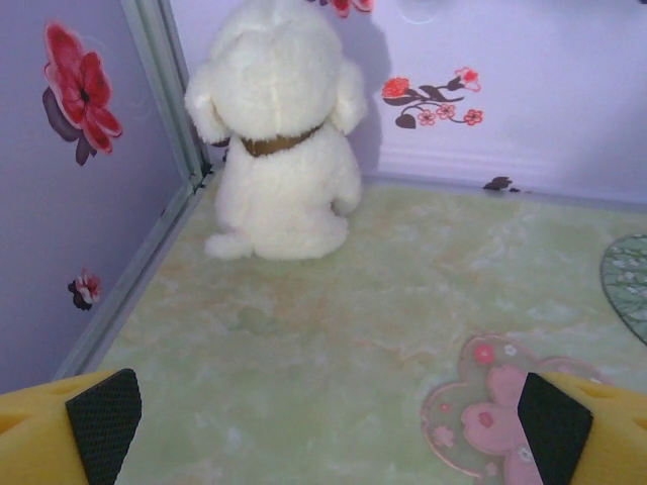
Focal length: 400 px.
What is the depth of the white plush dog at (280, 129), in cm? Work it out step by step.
Actual size ≈ 13.8 cm
Opposite edges: (197, 129), (353, 129)
Size in the image = 353 - 197 = 156 px
Depth = focal length · actual size / size in the image = 400 · 13.8 / 156 = 35.4 cm
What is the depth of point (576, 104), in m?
0.41
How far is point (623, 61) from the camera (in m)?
0.38
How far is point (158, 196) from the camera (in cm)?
49.0
